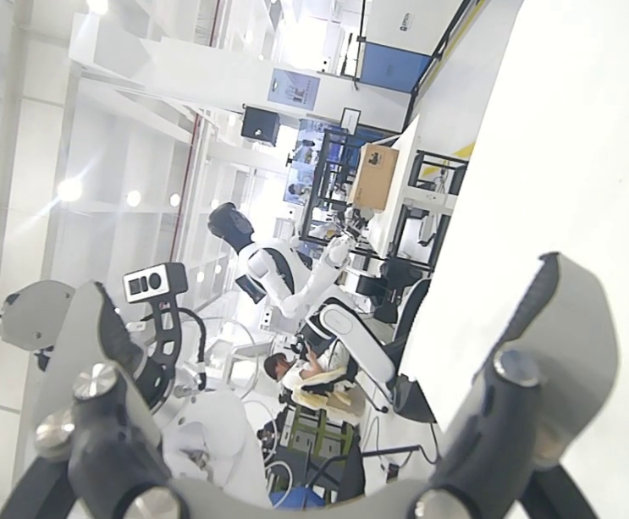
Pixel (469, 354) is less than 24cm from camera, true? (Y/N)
N
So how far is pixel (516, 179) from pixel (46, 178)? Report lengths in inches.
Looks like 180.8in.
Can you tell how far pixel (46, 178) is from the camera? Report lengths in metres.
I'd say 3.861m.
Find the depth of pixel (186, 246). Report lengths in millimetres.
Somewhere near 5983mm.
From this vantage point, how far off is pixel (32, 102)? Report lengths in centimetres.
The camera is 377.6cm from pixel (32, 102).
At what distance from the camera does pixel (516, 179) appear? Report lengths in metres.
That's 0.426m.
